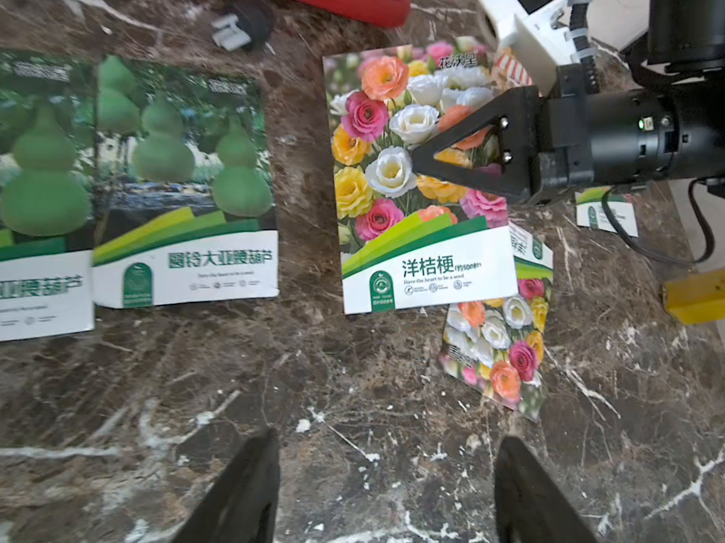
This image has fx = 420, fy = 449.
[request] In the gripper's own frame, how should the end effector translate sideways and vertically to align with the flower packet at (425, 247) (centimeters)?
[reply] 3.0 cm right, 5.6 cm down
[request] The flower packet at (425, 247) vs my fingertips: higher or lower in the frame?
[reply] higher
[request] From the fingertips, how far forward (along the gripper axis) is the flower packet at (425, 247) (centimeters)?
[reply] 18.6 cm
